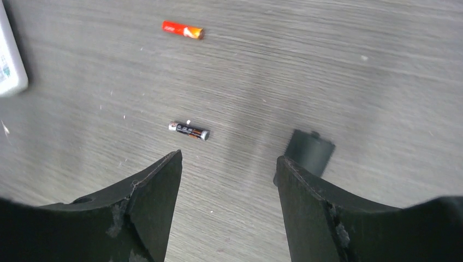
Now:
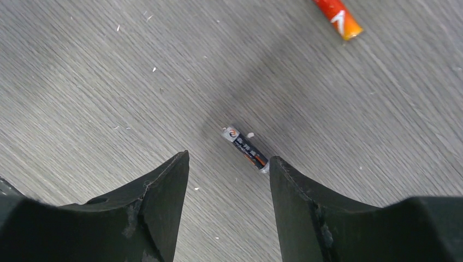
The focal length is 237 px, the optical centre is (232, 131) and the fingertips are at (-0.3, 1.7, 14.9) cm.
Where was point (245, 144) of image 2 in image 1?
[183, 127]
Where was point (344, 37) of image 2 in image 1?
[196, 37]
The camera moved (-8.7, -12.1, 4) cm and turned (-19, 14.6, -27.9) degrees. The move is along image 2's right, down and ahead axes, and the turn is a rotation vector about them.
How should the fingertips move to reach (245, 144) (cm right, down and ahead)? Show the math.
In image 1: (183, 127)
Lens distortion: small
With the camera's turn undone = (183, 127) rotated by (19, -14.6, 27.9) degrees = (140, 0)
Shift in y = 0 - 144 = -144 px
Pixels from centre = 0 - 131 = -131 px
Depth = (focal length * move down - pixels from centre * move ahead) / shift = (237 * (-12.1) - (-131) * 4) / (-144) = (-2867.7 - (-524)) / (-144) = -2343.7 / (-144) = 16.3 cm
Right of the camera = (x - centre x) * depth / focal length = (245 - 232) * 16.3 / 237 = 0.9 cm
Down from the camera = (y - centre y) * depth / focal length = (144 - 131) * 16.3 / 237 = 0.9 cm
Offset = (right, down, depth) - fingertips = (0.9, 0.9, 16.3) - (-0.3, 1.7, 14.9) = (1.2, -0.8, 1.4) cm
Would the fingertips close on that exact spot? maybe
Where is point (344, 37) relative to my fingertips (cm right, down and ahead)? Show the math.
In image 1: (196, 37)
Lens distortion: small
With the camera's turn undone = (196, 37) rotated by (19, -14.6, 27.9) degrees = (203, -104)
Shift in x = 203 - 344 = -141 px
Pixels from centre = 203 - 232 = -29 px
Depth = (focal length * move right - pixels from centre * move ahead) / shift = (237 * (-8.7) - (-29) * 4) / (-141) = (-2061.9 - (-116)) / (-141) = -1945.9 / (-141) = 13.8 cm
Right of the camera = (x - centre x) * depth / focal length = (344 - 232) * 13.8 / 237 = 6.5 cm
Down from the camera = (y - centre y) * depth / focal length = (37 - 131) * 13.8 / 237 = -5.5 cm
Offset = (right, down, depth) - fingertips = (6.5, -5.5, 13.8) - (-0.3, 1.7, 14.9) = (6.8, -7.2, -1.1) cm
Would the fingertips close on that exact spot? no
